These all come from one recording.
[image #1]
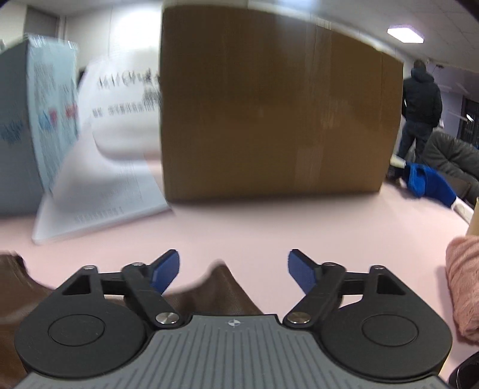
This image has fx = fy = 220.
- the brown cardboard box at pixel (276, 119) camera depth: 31cm.
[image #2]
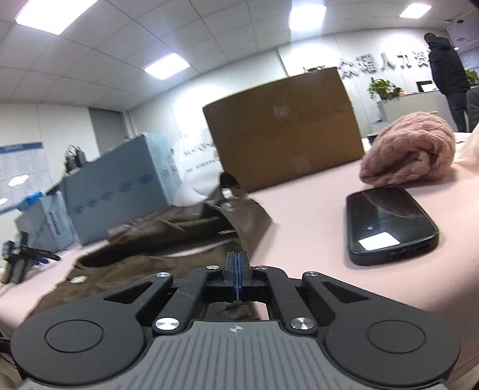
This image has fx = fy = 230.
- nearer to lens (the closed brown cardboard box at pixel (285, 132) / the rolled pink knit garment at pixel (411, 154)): The rolled pink knit garment.
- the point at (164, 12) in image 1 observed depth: 21cm.
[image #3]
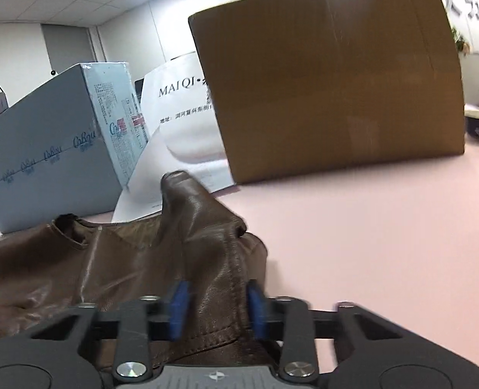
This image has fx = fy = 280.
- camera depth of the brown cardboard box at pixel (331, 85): 39cm.
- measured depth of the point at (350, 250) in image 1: 26cm.
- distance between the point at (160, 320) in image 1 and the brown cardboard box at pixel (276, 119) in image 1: 30cm.
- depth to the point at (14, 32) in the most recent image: 225cm.
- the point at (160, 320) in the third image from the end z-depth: 6cm.
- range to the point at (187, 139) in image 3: 68cm.
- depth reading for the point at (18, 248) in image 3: 29cm.
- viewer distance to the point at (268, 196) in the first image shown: 37cm.
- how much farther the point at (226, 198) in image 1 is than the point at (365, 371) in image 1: 32cm.
